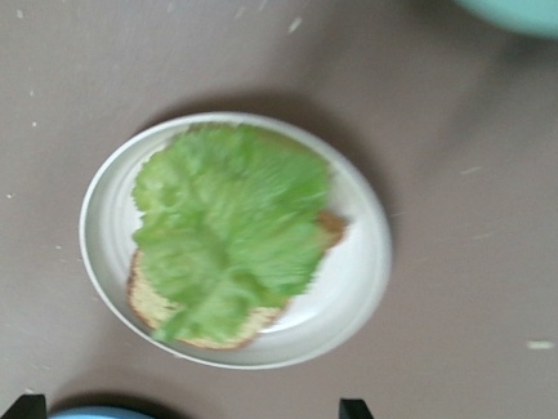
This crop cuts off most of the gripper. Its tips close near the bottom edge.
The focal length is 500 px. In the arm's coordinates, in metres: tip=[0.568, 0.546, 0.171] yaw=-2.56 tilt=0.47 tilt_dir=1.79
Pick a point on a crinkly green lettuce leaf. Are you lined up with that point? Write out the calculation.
Crinkly green lettuce leaf: at (231, 199)
Spot straight below the gripper: (255, 190)
Gap right in the picture ≈ -0.014 m
Gap up in the picture ≈ -0.006 m
Picture right, in the arm's axes = (cos(yaw), sin(yaw)) = (cos(-2.56), sin(-2.56)) = (-0.836, -0.549)
Picture up, in the arm's axes = (-sin(yaw), cos(yaw)) = (0.549, -0.836)
Move = gap right * picture right + gap up * picture up = -0.014 * (-0.836, -0.549) + (-0.006) * (0.549, -0.836) = (0.008, 0.013) m
New position = tip + move = (0.568, 0.546) + (0.008, 0.013) = (0.576, 0.559) m
Distance to move = sqrt(0.008^2 + 0.013^2) = 0.015 m
Lined up (within 0.02 m)? 0.015 < 0.02, so yes
